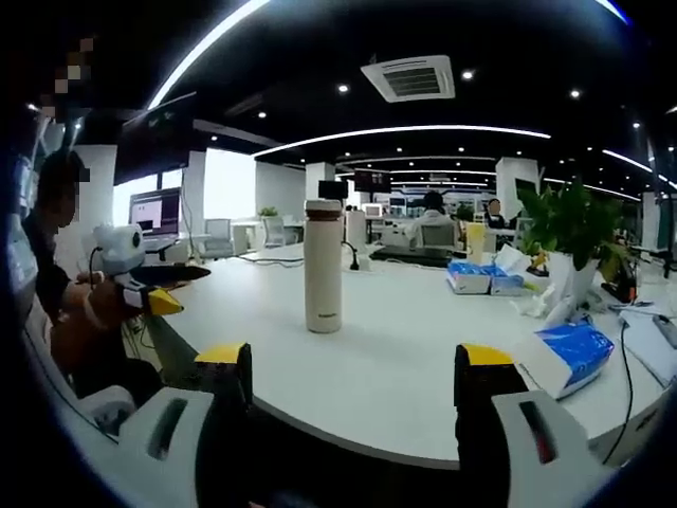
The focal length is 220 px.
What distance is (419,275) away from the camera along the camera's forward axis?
0.727m

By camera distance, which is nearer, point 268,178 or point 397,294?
point 397,294

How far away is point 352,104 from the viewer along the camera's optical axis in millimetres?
3329

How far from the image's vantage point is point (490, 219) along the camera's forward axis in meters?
3.178

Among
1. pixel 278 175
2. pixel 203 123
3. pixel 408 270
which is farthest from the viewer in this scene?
pixel 278 175

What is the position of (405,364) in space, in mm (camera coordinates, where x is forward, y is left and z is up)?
(282, -80, -170)

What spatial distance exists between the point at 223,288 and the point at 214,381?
0.605 meters

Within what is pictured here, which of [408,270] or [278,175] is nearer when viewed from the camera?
[408,270]

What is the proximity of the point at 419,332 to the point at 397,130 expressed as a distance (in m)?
4.528

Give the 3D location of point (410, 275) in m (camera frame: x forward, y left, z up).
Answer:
(0.727, -0.204, -0.098)

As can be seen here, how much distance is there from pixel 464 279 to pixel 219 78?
366.4 cm

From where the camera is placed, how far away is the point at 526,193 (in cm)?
42.7

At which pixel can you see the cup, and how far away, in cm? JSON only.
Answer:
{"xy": [323, 274], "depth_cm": 35.9}

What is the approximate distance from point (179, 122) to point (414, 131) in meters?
4.757

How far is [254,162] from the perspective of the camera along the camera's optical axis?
18.465 ft

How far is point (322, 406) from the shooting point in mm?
205

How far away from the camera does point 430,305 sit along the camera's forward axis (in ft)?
1.586

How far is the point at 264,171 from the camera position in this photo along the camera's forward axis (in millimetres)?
5822
